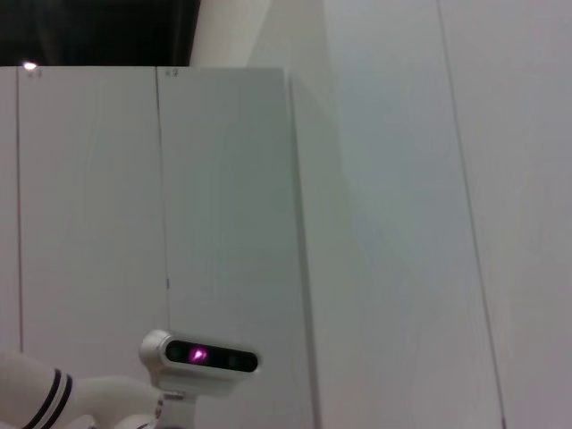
<question>What's the range from the camera to point x=404, y=185 (feet)? Format: JSON</question>
<answer>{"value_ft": 2.7}</answer>
<question>what's the real distance point x=489, y=407 to point x=186, y=299
(Unit: feet) Format: JSON</question>
<answer>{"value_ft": 2.6}</answer>
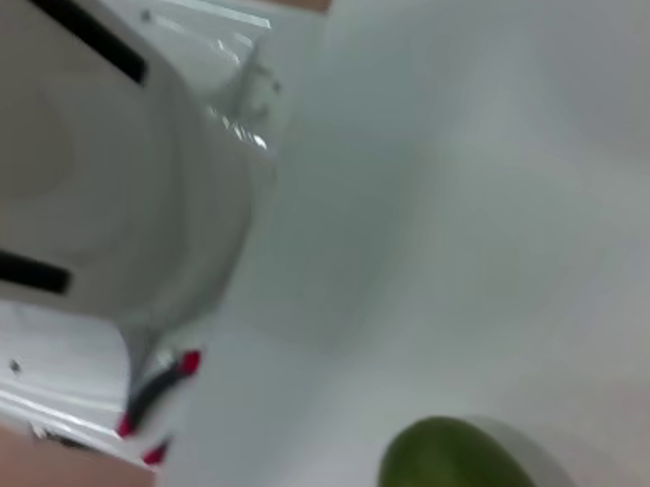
<question>What's the range from the camera to point x=223, y=451 (feet)? Format: JSON</question>
<answer>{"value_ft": 0.9}</answer>
<question>what's the real distance point x=9, y=372 to point x=223, y=451
(Unit: feet) Format: JSON</question>
<answer>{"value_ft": 2.0}</answer>
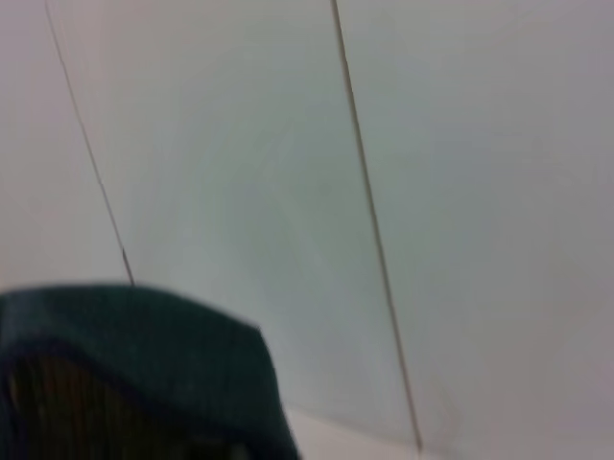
<question>What's the range from the camera to point x=81, y=34 (feet)? Format: JSON</question>
<answer>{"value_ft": 1.7}</answer>
<question>what's the real distance point x=463, y=103 to point x=81, y=34
(Unit: feet) Format: JSON</question>
<answer>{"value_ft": 1.2}</answer>
